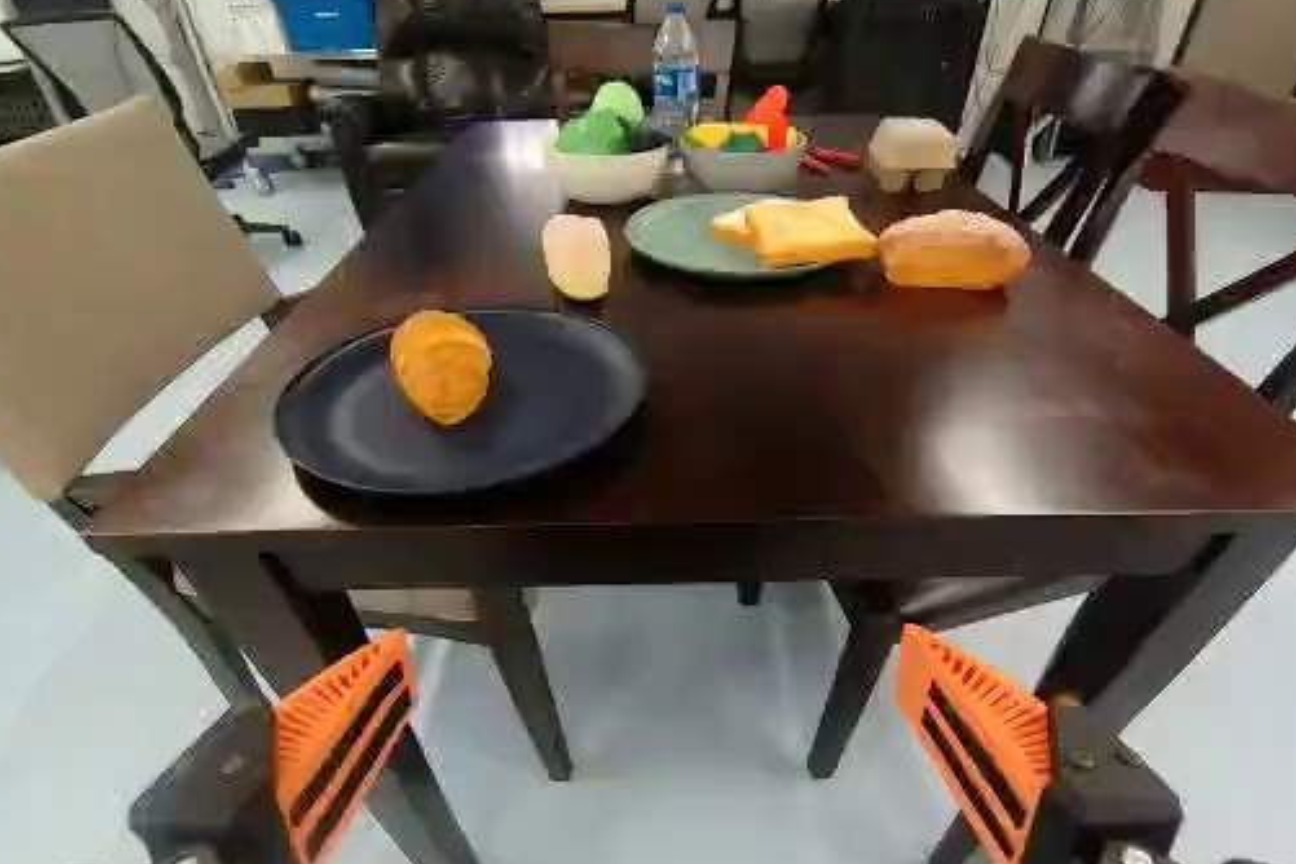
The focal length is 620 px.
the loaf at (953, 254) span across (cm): 6.9
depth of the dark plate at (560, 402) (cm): 43.3
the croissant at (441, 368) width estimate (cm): 6.6
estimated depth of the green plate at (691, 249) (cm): 65.5
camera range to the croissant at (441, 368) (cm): 40.6
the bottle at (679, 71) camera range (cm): 77.5
